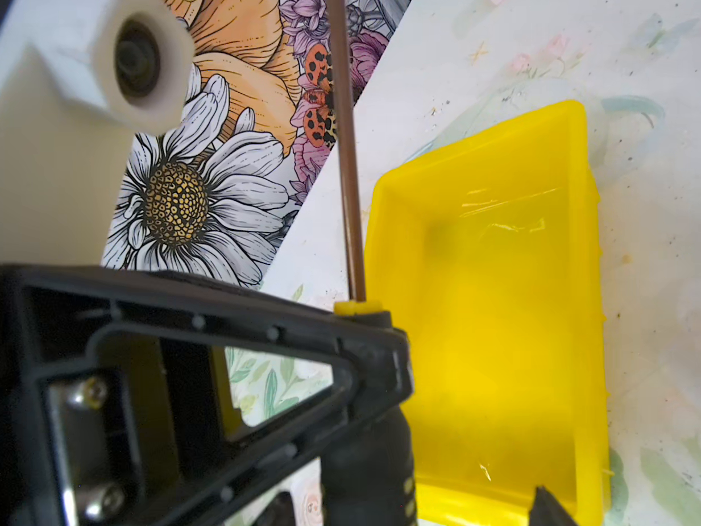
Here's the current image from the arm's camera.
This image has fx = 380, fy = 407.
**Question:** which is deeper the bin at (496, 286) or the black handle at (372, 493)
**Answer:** the bin

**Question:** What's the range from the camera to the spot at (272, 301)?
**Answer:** 9.7 cm

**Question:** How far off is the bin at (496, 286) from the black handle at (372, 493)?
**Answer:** 24.0 cm

